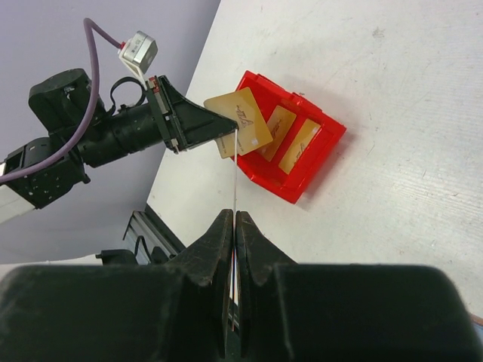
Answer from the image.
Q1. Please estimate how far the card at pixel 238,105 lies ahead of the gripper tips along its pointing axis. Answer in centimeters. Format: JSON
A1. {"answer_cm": 27.3}

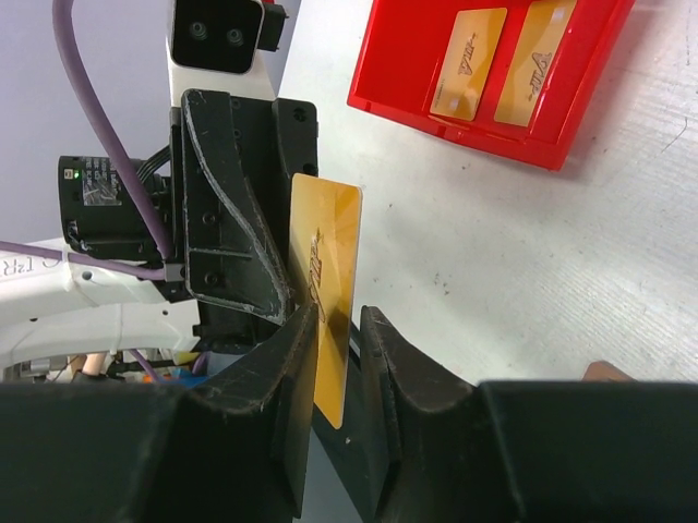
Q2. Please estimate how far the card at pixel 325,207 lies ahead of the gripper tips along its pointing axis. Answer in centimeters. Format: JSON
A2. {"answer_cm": 2.6}

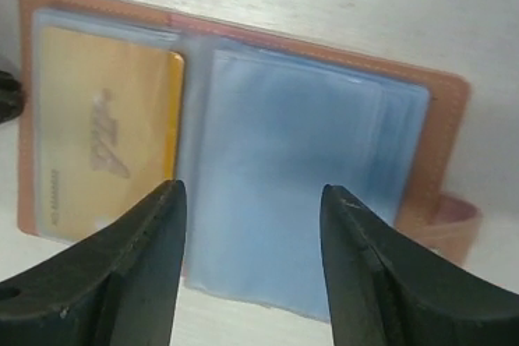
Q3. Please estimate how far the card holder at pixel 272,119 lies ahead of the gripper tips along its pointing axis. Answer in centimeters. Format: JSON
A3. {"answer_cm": 4.4}

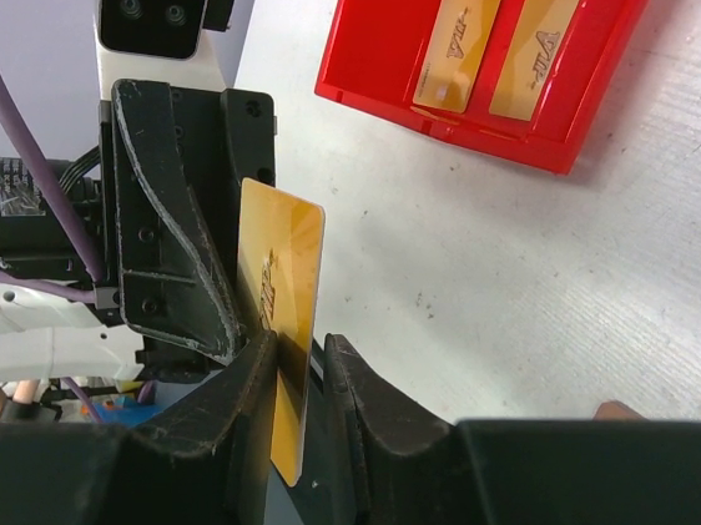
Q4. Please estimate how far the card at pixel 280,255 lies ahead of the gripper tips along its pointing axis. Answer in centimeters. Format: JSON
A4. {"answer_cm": 1.4}

